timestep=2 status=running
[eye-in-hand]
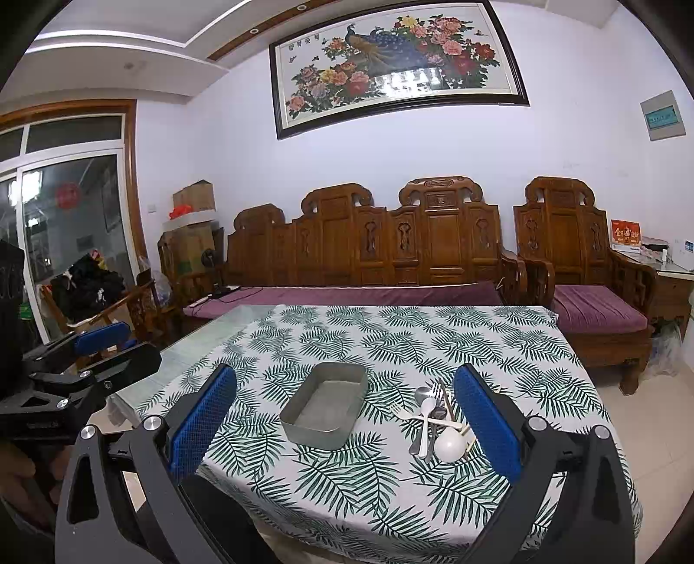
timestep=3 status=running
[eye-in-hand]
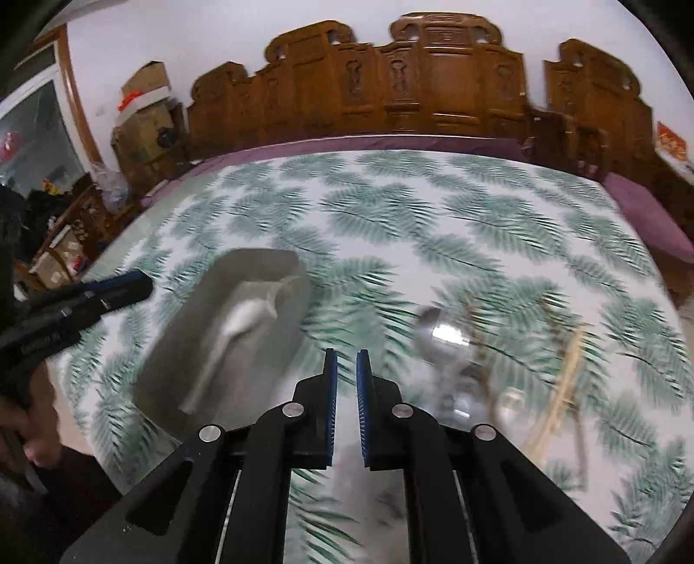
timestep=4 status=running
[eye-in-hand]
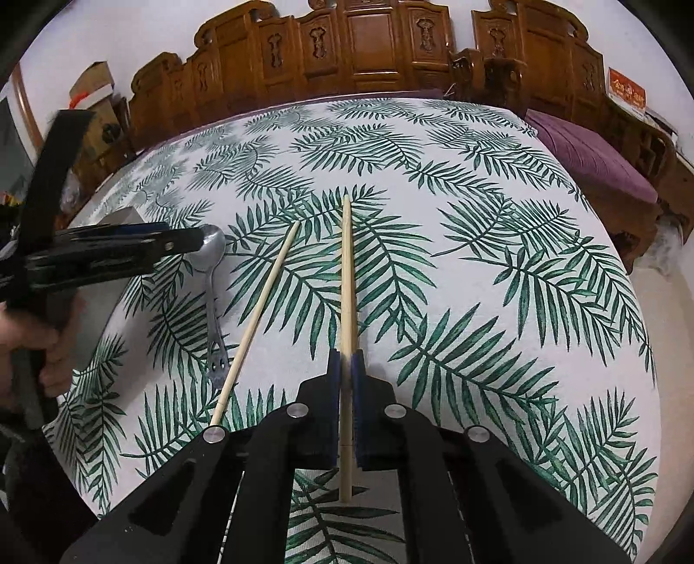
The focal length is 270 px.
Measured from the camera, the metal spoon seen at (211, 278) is 0.2 m away.
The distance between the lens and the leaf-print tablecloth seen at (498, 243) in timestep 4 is 0.2 m.
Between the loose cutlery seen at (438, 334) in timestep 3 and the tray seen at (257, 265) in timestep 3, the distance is 0.2 m.
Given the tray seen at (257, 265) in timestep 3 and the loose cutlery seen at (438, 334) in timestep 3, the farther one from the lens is the tray.
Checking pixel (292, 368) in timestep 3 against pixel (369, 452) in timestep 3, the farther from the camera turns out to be pixel (292, 368) in timestep 3.
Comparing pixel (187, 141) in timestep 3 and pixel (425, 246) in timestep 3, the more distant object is pixel (187, 141) in timestep 3.
